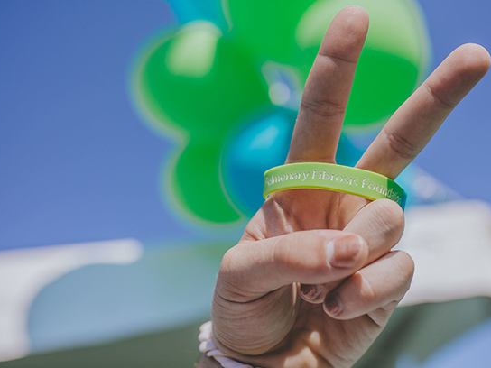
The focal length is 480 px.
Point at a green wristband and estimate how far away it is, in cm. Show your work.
Position in the image: (333, 180)
Edge pixels: (264, 173), (405, 193)
Size in pixels = sqrt((405 - 264)**2 + (193 - 173)**2) = 142 px
Physical size ~ 6.8 cm
Distance from the camera = focal length * physical size / size in pixels = 480 * 6.8 / 142 = 23.0 cm
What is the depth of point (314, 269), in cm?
19.4
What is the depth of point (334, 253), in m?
0.19
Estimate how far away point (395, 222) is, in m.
0.21
